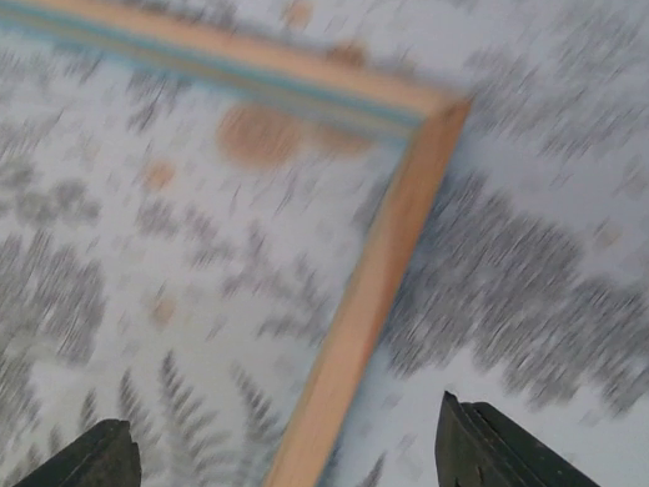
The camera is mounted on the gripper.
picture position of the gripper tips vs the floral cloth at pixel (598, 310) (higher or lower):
Lower
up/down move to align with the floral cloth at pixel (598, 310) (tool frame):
Down: 34 mm
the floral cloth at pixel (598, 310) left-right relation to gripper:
Right
